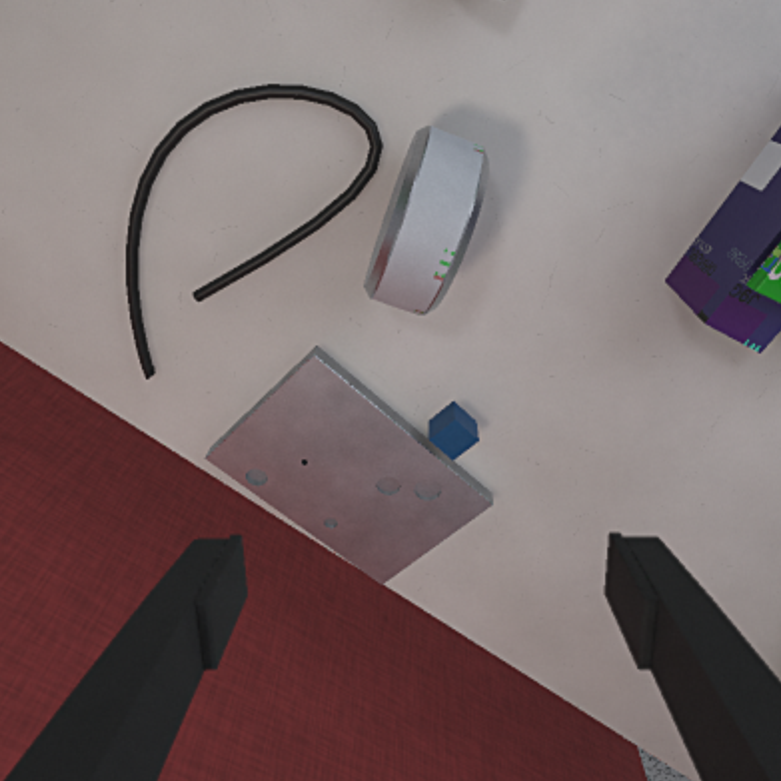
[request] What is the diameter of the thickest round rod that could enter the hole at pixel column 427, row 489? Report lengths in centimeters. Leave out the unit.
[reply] 2
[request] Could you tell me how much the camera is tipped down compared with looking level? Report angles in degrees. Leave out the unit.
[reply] 59
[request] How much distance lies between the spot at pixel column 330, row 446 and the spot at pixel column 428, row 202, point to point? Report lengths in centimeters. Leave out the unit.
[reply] 20
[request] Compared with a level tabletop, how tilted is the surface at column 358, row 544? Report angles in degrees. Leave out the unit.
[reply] 0
